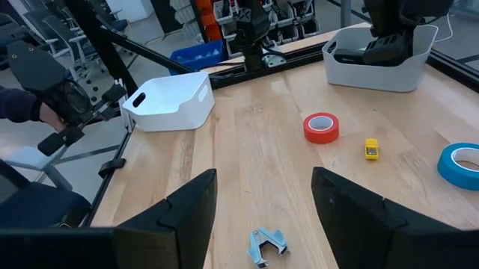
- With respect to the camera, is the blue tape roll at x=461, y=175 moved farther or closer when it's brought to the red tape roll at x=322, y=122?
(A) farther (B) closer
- A
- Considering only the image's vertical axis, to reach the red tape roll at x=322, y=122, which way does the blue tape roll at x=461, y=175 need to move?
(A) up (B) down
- A
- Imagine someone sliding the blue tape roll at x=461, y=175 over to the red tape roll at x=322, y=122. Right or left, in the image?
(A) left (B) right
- A
